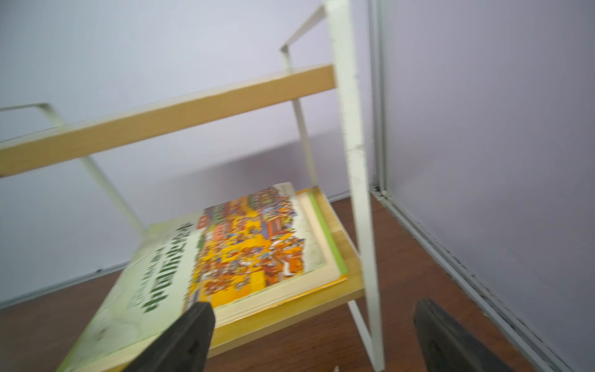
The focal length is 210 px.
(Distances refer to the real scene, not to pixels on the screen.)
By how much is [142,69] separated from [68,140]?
0.402m

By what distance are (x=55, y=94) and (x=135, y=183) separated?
0.678 feet

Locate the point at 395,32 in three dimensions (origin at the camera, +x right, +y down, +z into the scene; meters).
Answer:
(0.180, -0.270, 0.394)

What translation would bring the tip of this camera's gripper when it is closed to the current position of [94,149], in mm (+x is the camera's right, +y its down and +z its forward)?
(-126, -71, 32)

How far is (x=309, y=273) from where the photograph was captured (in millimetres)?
225

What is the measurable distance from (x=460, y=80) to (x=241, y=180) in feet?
1.630

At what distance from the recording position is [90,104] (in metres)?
0.428

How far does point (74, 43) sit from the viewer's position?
386 mm

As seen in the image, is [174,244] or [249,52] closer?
[174,244]

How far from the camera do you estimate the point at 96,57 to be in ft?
1.315

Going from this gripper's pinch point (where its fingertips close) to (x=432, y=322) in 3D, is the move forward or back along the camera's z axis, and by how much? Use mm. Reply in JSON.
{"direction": "back", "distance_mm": 20}

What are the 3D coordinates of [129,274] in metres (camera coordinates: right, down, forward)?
(-0.214, 0.104, 0.261)

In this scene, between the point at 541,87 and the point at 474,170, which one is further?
the point at 474,170

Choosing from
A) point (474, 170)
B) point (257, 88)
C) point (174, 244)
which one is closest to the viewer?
point (257, 88)

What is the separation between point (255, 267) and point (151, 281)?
0.412ft

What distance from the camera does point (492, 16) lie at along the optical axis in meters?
0.236

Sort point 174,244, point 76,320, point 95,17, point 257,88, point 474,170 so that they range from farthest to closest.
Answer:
point 76,320 > point 95,17 > point 474,170 > point 174,244 > point 257,88

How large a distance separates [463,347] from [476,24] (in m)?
0.344

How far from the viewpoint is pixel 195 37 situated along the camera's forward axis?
417 mm

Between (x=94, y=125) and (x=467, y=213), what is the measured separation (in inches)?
18.91

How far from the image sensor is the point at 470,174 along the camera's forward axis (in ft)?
1.096

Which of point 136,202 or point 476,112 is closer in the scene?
point 476,112

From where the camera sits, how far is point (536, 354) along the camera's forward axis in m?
0.265

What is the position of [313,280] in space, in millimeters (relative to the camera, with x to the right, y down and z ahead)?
(14, 93, 219)

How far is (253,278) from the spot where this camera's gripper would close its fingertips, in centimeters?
14.8

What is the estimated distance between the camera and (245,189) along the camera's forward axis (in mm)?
589

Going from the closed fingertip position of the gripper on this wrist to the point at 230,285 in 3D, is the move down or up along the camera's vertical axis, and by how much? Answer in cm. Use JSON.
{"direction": "down", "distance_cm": 5.0}
